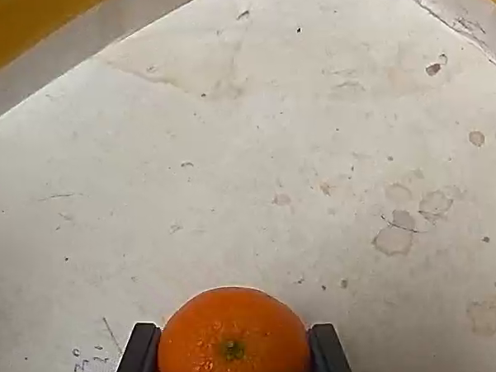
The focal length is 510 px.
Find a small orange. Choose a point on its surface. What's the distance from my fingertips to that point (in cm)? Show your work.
Where the fingertips would meet: at (232, 346), depth ≈ 12.9 cm
Small orange: at (234, 354), depth ≈ 10.0 cm
Ahead = object depth - fingertip depth = 10.0 - 12.9 = -2.9 cm
Right of the fingertips ≈ 0.0 cm
Down from the fingertips ≈ -0.7 cm
Straight-line distance = sqrt(ahead^2 + right^2 + down^2) = sqrt((-2.9)^2 + 0.0^2 + (-0.7)^2) = 3.0 cm
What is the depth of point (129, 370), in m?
0.098
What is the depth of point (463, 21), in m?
0.181
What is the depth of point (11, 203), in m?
0.156
